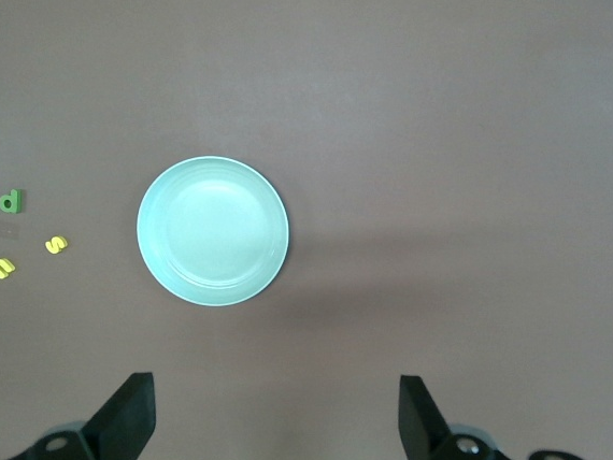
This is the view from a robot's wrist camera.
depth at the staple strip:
Not visible.
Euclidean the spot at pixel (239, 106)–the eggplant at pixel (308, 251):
Not in frame.
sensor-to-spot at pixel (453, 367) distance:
587 mm.
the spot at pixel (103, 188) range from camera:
565 mm.
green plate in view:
True.
